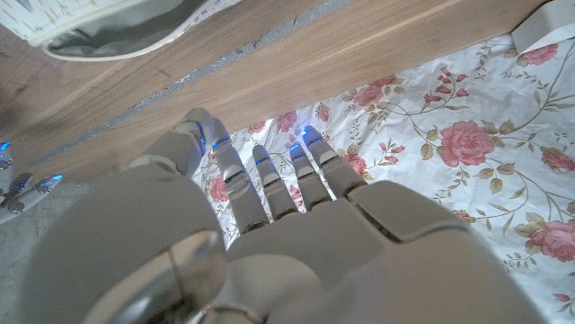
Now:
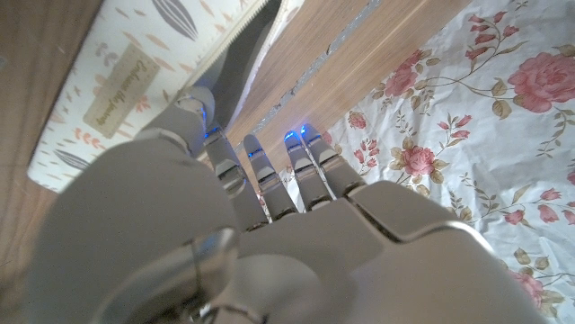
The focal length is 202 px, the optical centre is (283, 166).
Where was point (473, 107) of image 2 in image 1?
[409, 141]
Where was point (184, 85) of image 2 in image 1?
out of view
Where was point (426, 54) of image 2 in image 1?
[398, 81]
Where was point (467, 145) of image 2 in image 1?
[392, 170]
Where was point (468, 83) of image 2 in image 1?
[414, 120]
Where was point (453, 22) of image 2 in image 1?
[429, 64]
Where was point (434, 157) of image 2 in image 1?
[365, 169]
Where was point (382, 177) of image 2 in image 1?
hidden
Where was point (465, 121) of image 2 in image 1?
[399, 150]
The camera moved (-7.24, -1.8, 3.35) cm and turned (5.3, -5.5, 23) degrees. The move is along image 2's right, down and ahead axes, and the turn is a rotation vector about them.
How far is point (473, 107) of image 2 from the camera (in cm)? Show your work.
Match in image 1: (409, 141)
Lens distortion: small
Corrected for the turn = (409, 141) rotated by (-5.3, 5.5, -23) degrees = (417, 105)
Shift in x = 417 - 473 = -56 px
Pixels from centre = 417 - 283 = 134 px
Depth = (focal length * move right - pixels from centre * move ahead) / shift = (202 * (-7.24) - 134 * 3.35) / (-56) = (-1462.48 - 448.9) / (-56) = -1911.38 / (-56) = 34.1 cm
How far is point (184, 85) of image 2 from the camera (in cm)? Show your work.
Match in image 1: out of view, so can't triangulate
Estimated depth: about 12.0 cm
